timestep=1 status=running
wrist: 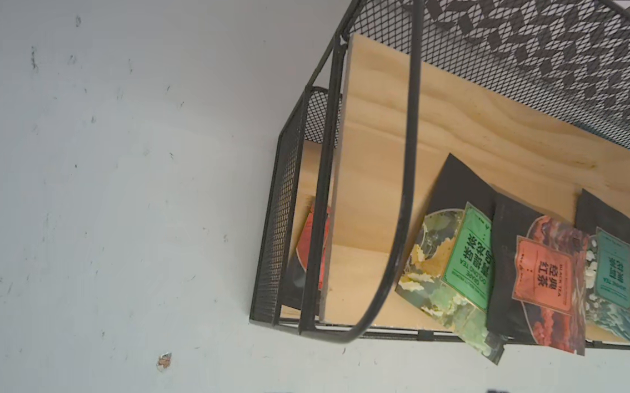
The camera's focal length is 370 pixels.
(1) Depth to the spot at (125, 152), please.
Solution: 32.0 cm
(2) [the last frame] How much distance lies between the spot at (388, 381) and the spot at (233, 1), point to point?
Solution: 38.7 cm
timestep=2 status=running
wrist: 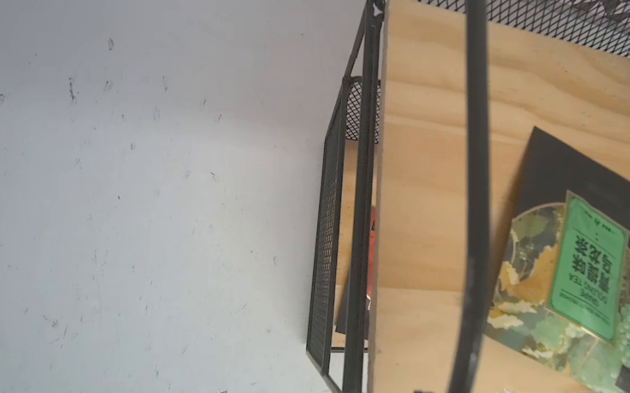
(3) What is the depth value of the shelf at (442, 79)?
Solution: 16.9 cm
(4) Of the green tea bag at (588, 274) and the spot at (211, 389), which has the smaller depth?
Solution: The green tea bag at (588, 274)
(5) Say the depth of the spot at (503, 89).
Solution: 17.0 cm
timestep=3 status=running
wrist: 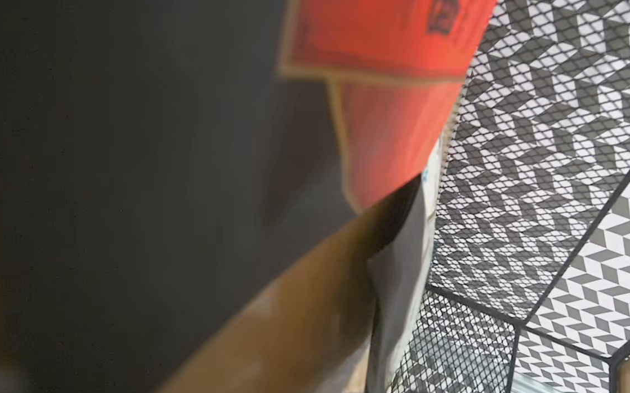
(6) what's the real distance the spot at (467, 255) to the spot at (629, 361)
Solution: 25.2 cm
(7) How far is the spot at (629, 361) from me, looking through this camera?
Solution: 23.1 cm
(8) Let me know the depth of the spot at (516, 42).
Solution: 27.9 cm
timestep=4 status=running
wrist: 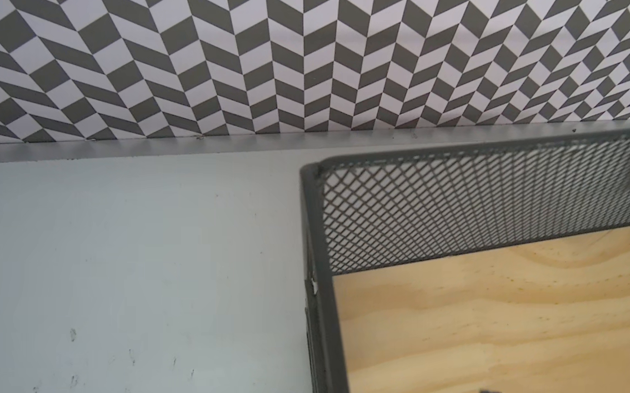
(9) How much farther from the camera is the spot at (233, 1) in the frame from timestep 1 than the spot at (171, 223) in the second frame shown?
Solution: 8.6 cm
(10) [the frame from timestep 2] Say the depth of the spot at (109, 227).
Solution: 28.3 cm
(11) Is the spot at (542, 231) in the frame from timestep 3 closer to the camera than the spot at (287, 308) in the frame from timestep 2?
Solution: No
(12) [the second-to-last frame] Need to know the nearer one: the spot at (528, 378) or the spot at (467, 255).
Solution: The spot at (467, 255)
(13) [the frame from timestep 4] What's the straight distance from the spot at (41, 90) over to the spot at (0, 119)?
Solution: 5.3 cm
